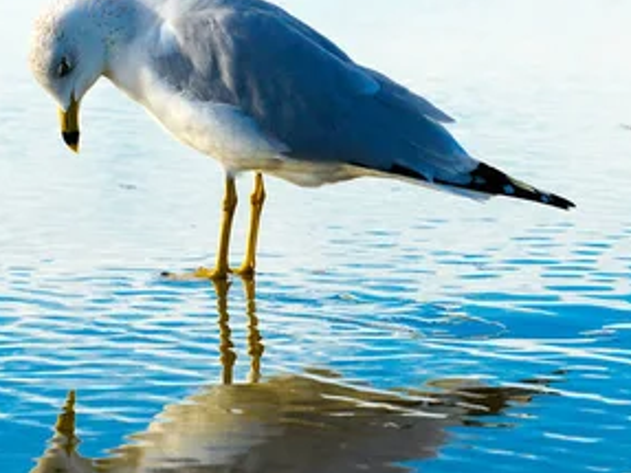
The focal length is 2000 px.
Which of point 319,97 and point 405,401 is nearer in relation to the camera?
point 405,401

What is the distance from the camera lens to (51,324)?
236 inches

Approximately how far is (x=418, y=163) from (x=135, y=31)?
1113mm

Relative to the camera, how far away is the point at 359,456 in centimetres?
465

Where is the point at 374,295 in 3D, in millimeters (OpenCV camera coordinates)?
(196, 196, 6618)

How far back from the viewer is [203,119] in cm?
688

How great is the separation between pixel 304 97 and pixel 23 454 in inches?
98.6

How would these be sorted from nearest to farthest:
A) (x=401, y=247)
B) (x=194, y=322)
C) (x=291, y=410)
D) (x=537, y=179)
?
(x=291, y=410)
(x=194, y=322)
(x=401, y=247)
(x=537, y=179)

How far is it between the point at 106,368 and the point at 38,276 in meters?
1.29

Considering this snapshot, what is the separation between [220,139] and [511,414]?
218 cm

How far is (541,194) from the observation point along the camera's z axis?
22.5ft

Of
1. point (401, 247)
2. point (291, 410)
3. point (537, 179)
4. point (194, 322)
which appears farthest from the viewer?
point (537, 179)

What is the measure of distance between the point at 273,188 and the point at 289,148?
2209mm

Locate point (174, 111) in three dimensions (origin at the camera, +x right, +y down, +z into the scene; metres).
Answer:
(-0.49, -0.44, 6.96)

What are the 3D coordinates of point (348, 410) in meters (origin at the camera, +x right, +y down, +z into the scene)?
(0.08, 0.44, 5.12)

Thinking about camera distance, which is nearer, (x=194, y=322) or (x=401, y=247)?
(x=194, y=322)

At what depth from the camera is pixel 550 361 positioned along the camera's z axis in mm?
5647

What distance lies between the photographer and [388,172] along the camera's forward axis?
6.78 m

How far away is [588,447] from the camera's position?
185 inches

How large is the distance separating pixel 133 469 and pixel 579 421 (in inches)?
45.8

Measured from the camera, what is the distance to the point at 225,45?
681cm

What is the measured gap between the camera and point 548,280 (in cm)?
685

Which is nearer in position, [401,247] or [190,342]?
[190,342]
